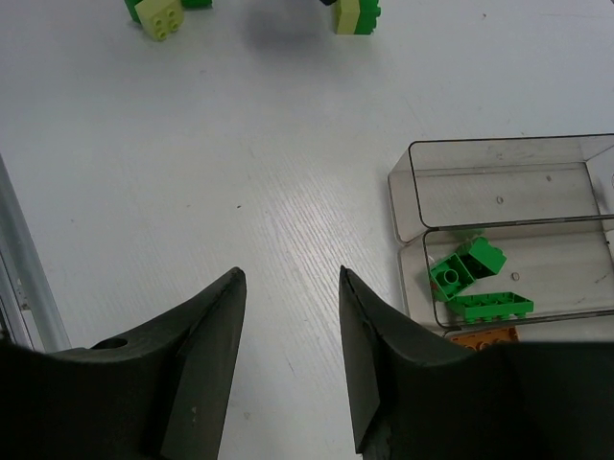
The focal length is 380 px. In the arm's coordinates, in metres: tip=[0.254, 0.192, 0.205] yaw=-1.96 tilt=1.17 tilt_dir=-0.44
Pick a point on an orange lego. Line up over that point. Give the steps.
Orange lego: at (484, 335)
Going straight down, the gripper lands at: (274, 314)
Offset right in the image ≈ 0.173 m
Offset up in the image ≈ -0.018 m
Image right, in the arm's axes = (cos(yaw), sin(yaw)) = (cos(-1.96), sin(-1.96)) = (-0.379, -0.925)
Image up, in the arm's axes = (-sin(yaw), cos(yaw)) = (0.925, -0.379)
Move = offset right · image right + offset up · image up = 0.173 · (-0.379, -0.925) + (-0.018) · (0.925, -0.379) = (-0.082, -0.153) m
New position = tip + move = (0.254, 0.192) + (-0.082, -0.153) = (0.172, 0.039) m
Length of the move = √((-0.082)² + (-0.153)²) = 0.174 m
Lined up before the move (within 0.02 m)? 0.174 ≥ 0.02, so no
